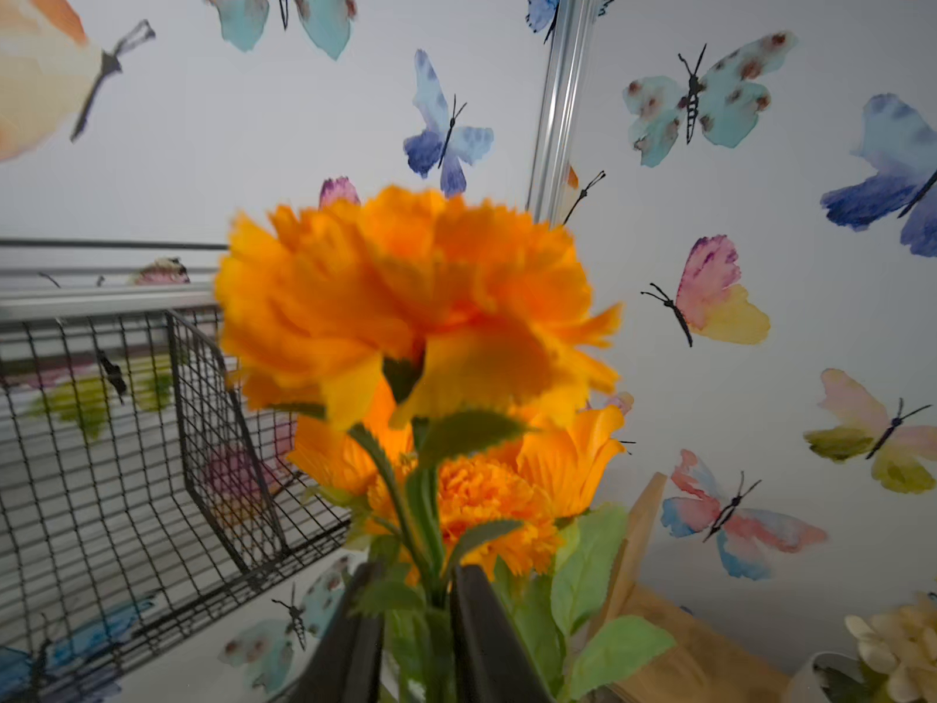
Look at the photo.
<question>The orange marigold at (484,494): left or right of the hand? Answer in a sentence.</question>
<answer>To line up with the orange marigold at (484,494), the gripper must shift right.</answer>
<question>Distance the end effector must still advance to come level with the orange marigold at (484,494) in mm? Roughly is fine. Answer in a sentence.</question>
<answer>The gripper's remaining advance to be level with the orange marigold at (484,494) is 57 millimeters.</answer>
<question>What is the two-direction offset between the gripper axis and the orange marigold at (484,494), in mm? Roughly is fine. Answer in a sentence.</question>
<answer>It's 27 millimeters right and 30 millimeters down in the gripper's frame.</answer>
